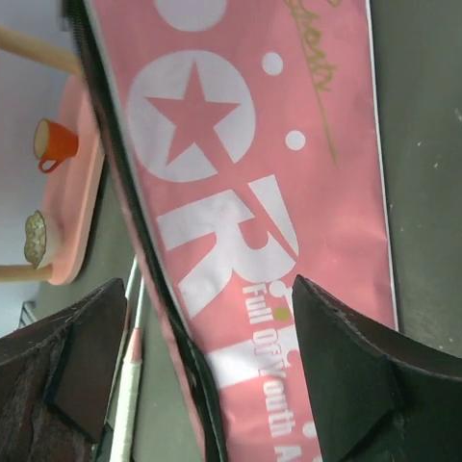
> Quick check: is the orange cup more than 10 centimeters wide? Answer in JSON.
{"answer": false}
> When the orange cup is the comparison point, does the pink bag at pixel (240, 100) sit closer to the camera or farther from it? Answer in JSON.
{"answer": "closer"}
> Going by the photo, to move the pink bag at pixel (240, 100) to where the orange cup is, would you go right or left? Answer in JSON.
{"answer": "left"}
